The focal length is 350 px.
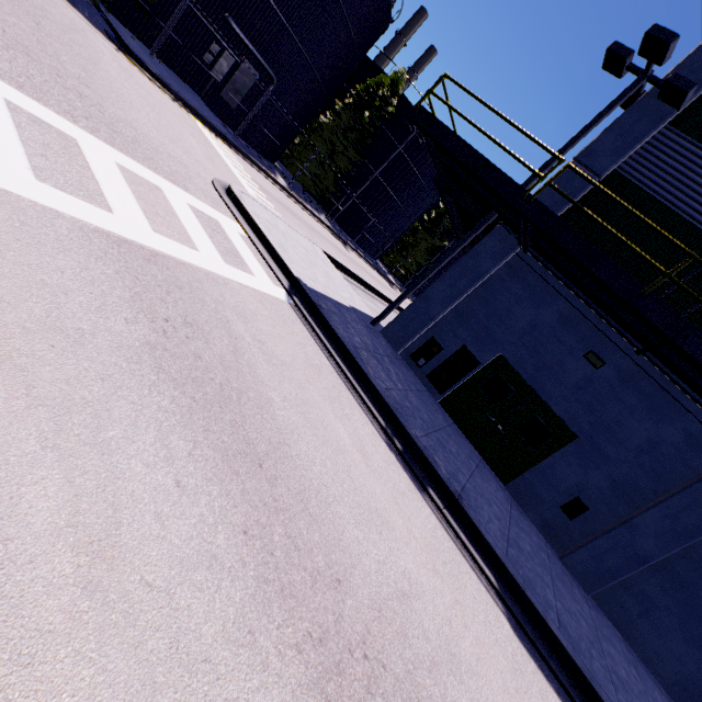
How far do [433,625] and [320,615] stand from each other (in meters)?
1.75

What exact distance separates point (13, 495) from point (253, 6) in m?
24.4

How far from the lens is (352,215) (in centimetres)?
3625

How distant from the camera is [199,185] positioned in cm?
855

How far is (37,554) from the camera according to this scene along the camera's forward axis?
181cm

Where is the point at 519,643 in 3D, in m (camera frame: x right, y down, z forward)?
(2.41, 4.18, 5.02)

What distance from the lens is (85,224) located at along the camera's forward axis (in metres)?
4.04

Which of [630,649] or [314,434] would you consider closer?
[314,434]

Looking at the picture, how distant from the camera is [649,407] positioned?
28.8 ft

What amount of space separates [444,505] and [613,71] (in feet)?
40.5

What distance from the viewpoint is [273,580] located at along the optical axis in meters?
2.74

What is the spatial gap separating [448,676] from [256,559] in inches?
95.8

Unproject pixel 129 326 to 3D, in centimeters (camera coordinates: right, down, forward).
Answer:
(-218, -24, 346)

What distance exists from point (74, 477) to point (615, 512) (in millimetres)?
11201

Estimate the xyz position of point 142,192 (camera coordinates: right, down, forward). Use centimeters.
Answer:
(-346, -262, 580)

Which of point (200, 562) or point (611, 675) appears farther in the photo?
point (611, 675)

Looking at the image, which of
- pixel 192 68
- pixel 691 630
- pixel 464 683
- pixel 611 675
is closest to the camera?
pixel 464 683

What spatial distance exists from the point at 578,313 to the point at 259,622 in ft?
34.1

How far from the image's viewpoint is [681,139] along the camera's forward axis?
909cm

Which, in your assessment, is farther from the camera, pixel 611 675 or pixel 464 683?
pixel 611 675

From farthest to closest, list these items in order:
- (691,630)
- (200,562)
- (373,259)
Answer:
(373,259) → (691,630) → (200,562)

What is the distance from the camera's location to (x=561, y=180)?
32.9ft

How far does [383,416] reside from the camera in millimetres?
7012
